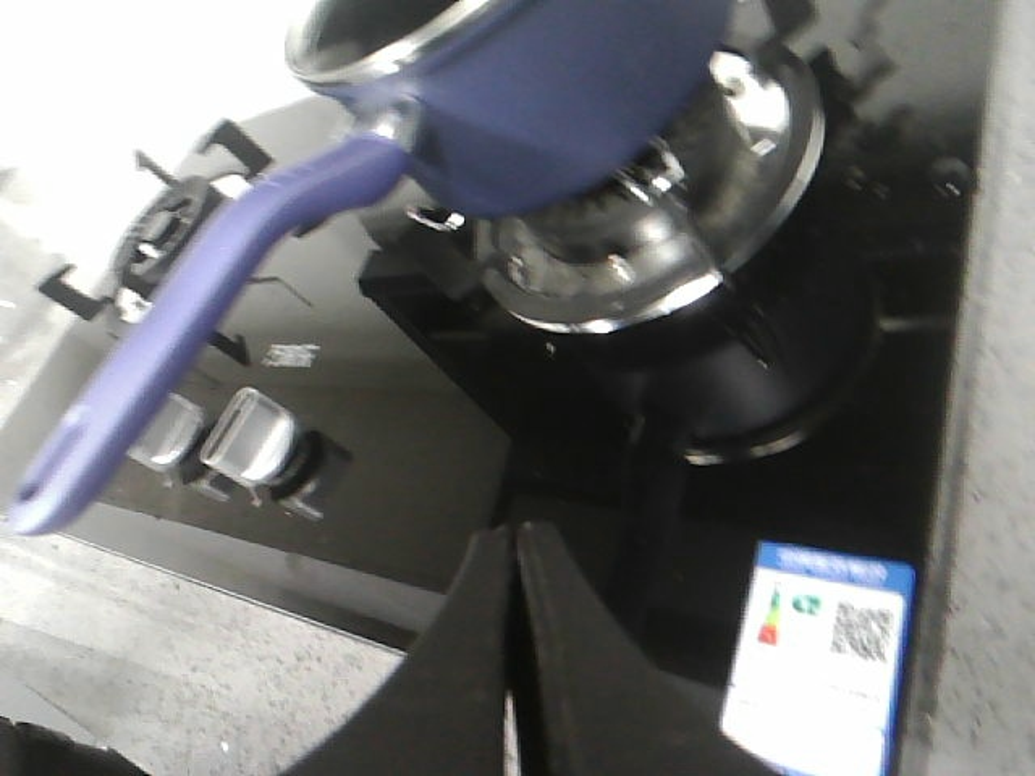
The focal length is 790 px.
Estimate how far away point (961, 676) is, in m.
0.211
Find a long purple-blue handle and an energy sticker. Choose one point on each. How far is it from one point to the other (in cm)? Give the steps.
Long purple-blue handle: pixel (180, 340), depth ≈ 21.9 cm
Energy sticker: pixel (817, 639), depth ≈ 23.6 cm
Offset across the image ≈ 20.2 cm
Depth offset = 23.6 - 21.9 = 1.7 cm
Distance = √(offset across the image² + depth offset²) = √(20.2² + 1.7²) = 20.3 cm
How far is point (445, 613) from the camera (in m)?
0.088
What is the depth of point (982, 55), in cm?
32.6
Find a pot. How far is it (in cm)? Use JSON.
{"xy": [550, 83], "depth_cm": 25.1}
